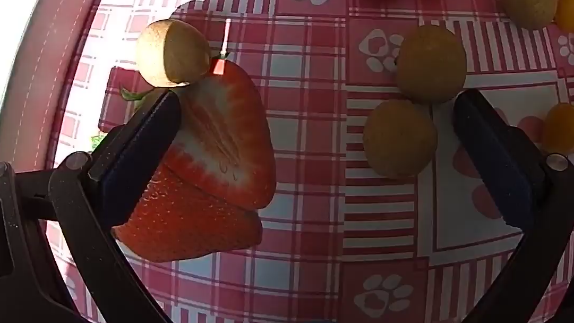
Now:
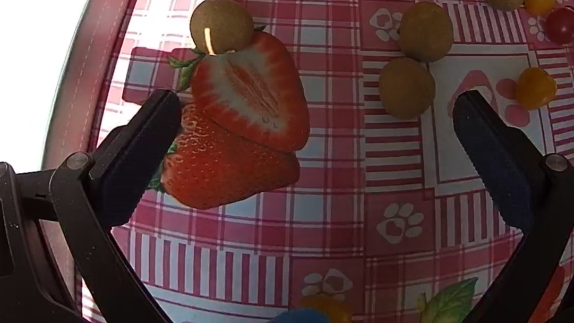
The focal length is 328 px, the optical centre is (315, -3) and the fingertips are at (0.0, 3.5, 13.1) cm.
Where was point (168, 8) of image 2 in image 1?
[123, 29]
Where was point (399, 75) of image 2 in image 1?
[393, 122]
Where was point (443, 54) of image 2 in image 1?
[451, 94]
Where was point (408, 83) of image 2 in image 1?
[404, 132]
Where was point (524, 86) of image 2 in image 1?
[553, 126]
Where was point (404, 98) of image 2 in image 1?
[398, 151]
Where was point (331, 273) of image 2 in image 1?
out of view
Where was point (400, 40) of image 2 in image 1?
[397, 73]
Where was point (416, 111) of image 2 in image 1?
[413, 168]
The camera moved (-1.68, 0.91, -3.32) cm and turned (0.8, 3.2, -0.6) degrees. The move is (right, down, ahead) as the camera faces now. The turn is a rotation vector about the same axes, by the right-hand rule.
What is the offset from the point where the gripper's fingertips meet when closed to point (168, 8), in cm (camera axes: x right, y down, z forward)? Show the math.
Match in image 1: (123, 29)
Lens distortion: too large to triangulate
Depth ~ 15.5 cm
Right of the camera ~ -7.5 cm
Down from the camera ~ 0.6 cm
From the fingertips = (right, down, depth) - fingertips = (-7.5, 0.6, 15.5) - (0.0, 3.5, 13.1) = (-7.5, -2.9, 2.4) cm
Would the fingertips close on that exact spot? no
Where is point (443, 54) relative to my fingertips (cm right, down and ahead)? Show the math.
Match in image 1: (451, 94)
Lens distortion: too large to triangulate
Depth ~ 13.5 cm
Right of the camera ~ 5.6 cm
Down from the camera ~ 2.5 cm
From the fingertips = (right, down, depth) - fingertips = (5.6, 2.5, 13.5) - (0.0, 3.5, 13.1) = (5.6, -1.0, 0.4) cm
Would the fingertips close on that exact spot? no
